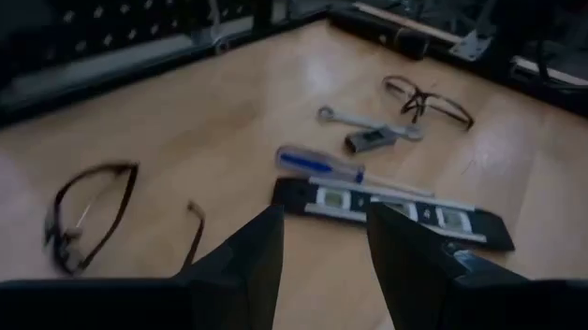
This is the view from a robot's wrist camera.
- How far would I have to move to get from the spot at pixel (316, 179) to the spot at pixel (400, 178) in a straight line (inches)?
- 4.1 in
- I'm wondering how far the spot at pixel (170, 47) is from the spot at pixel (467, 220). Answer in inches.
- 17.8 in
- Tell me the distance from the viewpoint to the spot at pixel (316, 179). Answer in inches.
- 12.1 in
